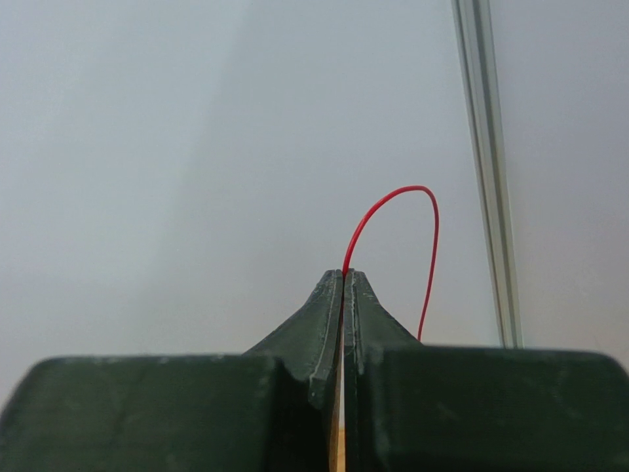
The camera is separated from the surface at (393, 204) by twenty-three inches.
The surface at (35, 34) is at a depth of seventeen inches.
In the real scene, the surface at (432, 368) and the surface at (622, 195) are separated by seventeen inches, point to point.
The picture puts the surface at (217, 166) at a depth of twenty inches.
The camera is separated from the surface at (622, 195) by fifteen inches.
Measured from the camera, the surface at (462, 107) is twenty-one inches away.
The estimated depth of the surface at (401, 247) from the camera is twenty-four inches.
